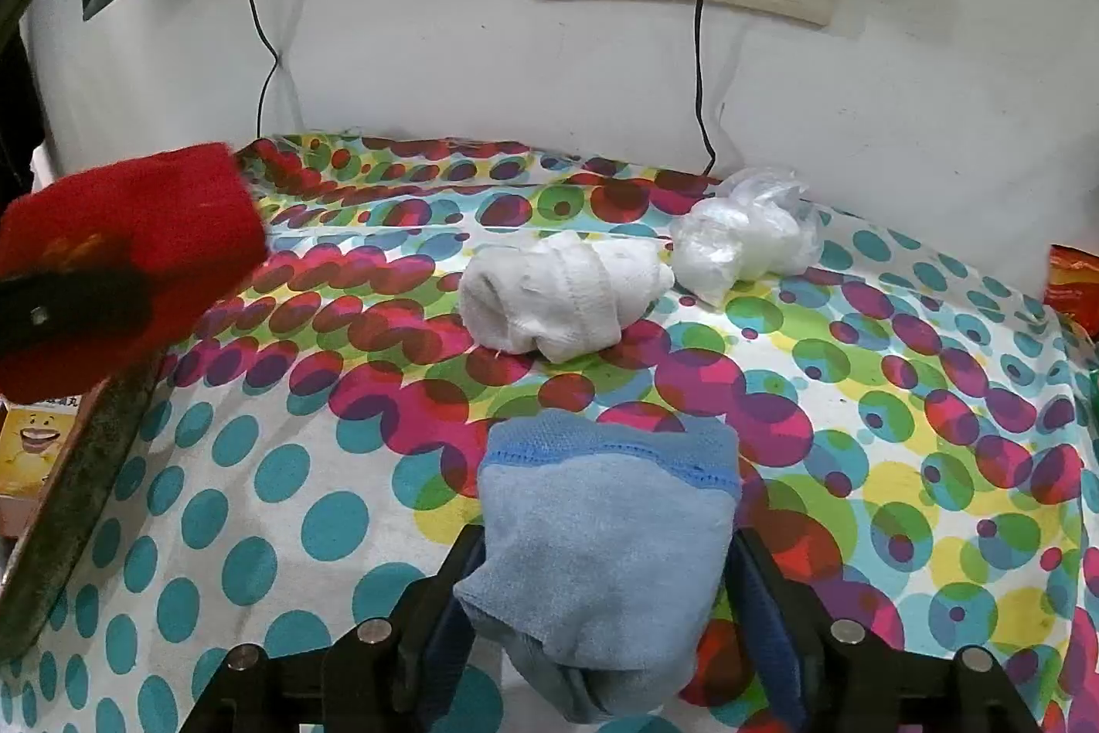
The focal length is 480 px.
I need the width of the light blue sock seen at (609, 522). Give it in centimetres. I'd put it at 4.8cm.
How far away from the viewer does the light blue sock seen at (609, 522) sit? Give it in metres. Around 0.091m.
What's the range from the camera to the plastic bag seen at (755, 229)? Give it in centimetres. Roughly 17.5cm from the viewpoint.
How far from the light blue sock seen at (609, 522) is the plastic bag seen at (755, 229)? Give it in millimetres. My estimate is 141mm.
